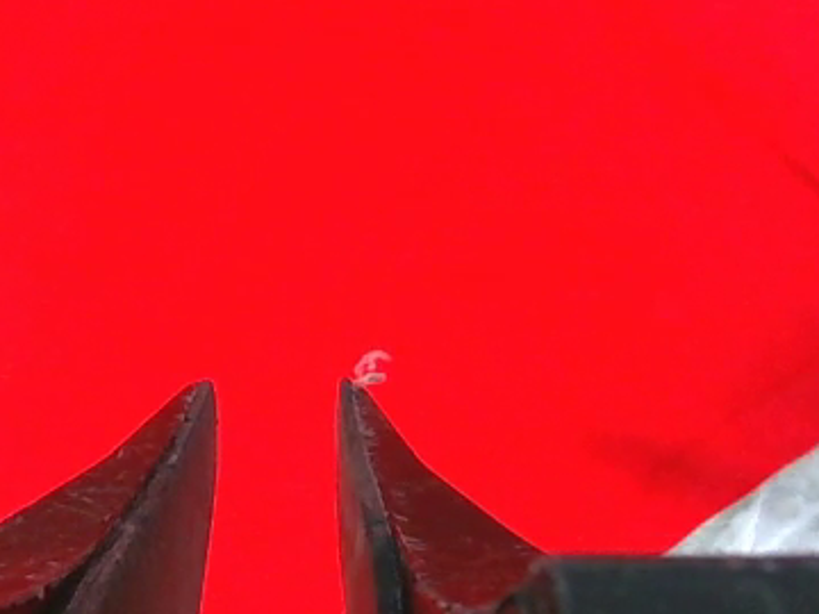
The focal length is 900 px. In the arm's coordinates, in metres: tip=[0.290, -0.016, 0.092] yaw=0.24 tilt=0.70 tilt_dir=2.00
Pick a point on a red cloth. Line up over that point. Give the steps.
Red cloth: pixel (10, 96)
Spot straight below the gripper: (337, 306)
Error right in the picture ≈ -0.086 m
Error up in the picture ≈ 0.053 m
Picture right, in the arm's axes = (cos(yaw), sin(yaw)) = (cos(0.24), sin(0.24)) = (0.971, 0.238)
Picture up, in the arm's axes = (-sin(yaw), cos(yaw)) = (-0.238, 0.971)
Move = error right · picture right + error up · picture up = -0.086 · (0.971, 0.238) + 0.053 · (-0.238, 0.971) = (-0.096, 0.031) m
Goal = tip + move = (0.290, -0.016) + (-0.096, 0.031) = (0.194, 0.015) m
Length of the move = √((-0.096)² + 0.031²) = 0.101 m
Lined up to begin with (within 0.02 m)? 0.101 ≥ 0.02, so no
